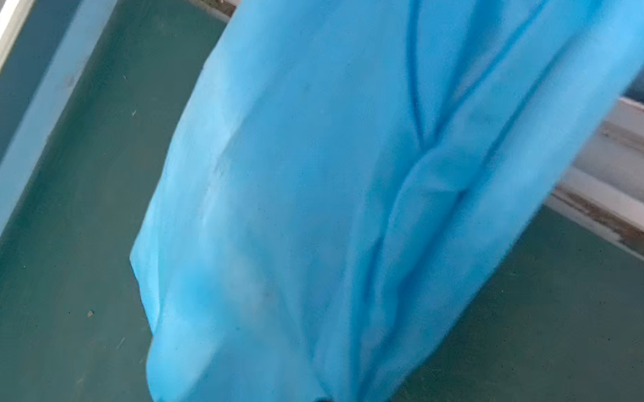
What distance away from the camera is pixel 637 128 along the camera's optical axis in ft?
0.61

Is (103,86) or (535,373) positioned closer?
(535,373)

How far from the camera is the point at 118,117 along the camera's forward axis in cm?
35.1

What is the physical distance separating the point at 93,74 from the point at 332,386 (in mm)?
379

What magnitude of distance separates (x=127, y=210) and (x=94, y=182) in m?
0.05

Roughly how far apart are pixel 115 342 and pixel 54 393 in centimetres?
6.6

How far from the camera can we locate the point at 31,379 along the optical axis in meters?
0.34

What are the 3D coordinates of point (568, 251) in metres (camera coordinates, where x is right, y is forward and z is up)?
(0.100, 0.189, -0.019)

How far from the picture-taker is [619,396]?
17.4 cm

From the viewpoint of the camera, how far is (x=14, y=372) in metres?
0.36

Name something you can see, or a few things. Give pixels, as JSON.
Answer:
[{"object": "blue raincoat", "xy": [349, 145]}]

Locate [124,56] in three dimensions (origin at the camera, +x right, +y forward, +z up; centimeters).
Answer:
(-15.4, 36.3, 10.6)

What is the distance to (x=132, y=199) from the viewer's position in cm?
32.4

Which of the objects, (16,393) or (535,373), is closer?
(535,373)

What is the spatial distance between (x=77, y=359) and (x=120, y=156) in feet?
0.43

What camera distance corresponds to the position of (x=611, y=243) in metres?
0.18

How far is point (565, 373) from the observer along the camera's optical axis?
0.18m
